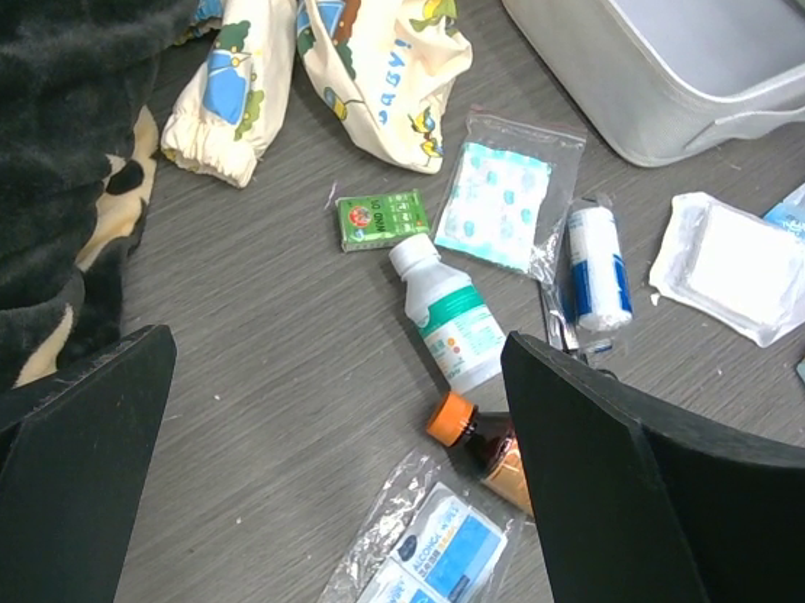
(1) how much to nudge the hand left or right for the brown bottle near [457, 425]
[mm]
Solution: 66 to the right
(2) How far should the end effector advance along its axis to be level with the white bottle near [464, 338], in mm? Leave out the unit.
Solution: 100
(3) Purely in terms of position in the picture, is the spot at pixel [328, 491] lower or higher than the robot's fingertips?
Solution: lower
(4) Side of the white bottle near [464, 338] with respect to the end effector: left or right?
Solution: right
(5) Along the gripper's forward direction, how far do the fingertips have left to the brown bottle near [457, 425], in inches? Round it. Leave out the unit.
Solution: 2
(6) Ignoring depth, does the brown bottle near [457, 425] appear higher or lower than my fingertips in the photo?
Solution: lower
